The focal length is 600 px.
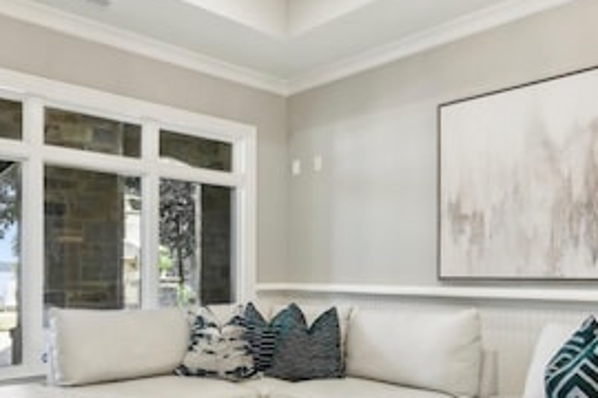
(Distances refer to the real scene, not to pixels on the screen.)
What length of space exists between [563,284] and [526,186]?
601 millimetres

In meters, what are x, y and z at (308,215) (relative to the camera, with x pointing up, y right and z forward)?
(-0.16, 0.07, 5.02)

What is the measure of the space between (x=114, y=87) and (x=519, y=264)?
113 inches

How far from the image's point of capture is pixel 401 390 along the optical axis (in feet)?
10.5

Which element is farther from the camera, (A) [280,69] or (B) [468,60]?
(A) [280,69]

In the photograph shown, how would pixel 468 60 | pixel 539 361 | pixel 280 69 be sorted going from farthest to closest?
pixel 280 69, pixel 468 60, pixel 539 361

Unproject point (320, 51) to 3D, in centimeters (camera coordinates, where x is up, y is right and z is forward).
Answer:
(105, 14, 460)

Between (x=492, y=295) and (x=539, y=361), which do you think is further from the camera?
(x=492, y=295)

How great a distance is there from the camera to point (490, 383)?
10.7 ft

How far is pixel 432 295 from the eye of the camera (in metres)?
4.07

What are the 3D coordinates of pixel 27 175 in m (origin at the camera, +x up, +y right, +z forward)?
(0.14, -1.72, 3.74)

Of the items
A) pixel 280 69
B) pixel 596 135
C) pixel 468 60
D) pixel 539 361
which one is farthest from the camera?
pixel 280 69

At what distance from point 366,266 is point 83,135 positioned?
87.5 inches

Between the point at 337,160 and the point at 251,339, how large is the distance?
5.71 ft

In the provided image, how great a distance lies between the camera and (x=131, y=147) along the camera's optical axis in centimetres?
433

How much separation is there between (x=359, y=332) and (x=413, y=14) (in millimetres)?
2018

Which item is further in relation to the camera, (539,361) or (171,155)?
(171,155)

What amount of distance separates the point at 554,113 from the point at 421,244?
1156 millimetres

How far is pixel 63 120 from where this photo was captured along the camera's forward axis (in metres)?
3.98

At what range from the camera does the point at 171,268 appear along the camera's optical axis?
4.49 metres

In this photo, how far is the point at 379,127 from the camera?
14.9ft

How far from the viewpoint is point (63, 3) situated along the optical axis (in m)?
3.76

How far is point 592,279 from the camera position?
3357mm
